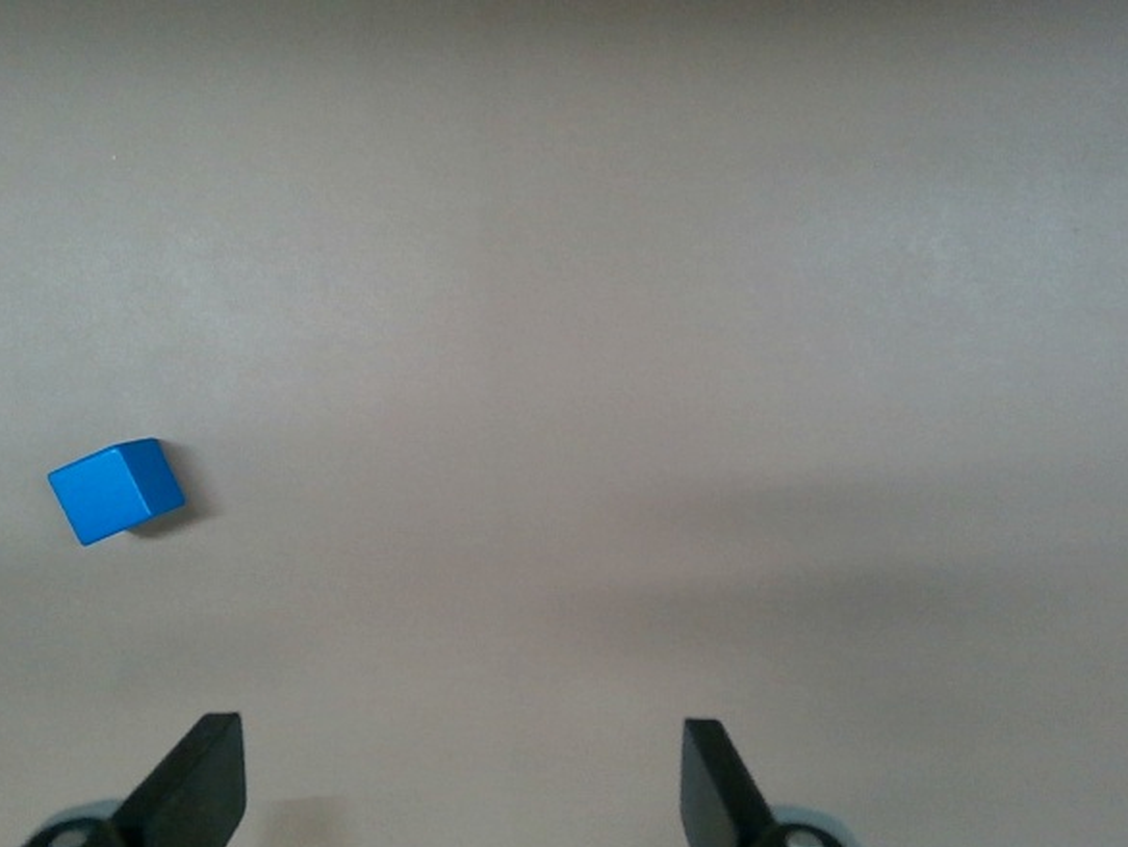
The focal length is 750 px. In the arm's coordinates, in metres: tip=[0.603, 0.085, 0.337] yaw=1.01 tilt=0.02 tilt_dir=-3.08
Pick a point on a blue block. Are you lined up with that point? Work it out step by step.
Blue block: at (120, 486)
Going straight down, the gripper lands at: (507, 504)
Error right in the picture: about -0.233 m
Error up in the picture: about 0.021 m
Picture right, in the arm's axes = (cos(yaw), sin(yaw)) = (cos(1.01), sin(1.01)) = (0.532, 0.847)
Picture up, in the arm's axes = (-sin(yaw), cos(yaw)) = (-0.847, 0.532)
Move = error right * picture right + error up * picture up = -0.233 * (0.532, 0.847) + 0.021 * (-0.847, 0.532) = (-0.142, -0.186) m
New position = tip + move = (0.603, 0.085) + (-0.142, -0.186) = (0.461, -0.101) m
Distance to move = sqrt((-0.142)^2 + (-0.186)^2) = 0.234 m
Lined up (within 0.02 m)? 0.234 >= 0.02, so no
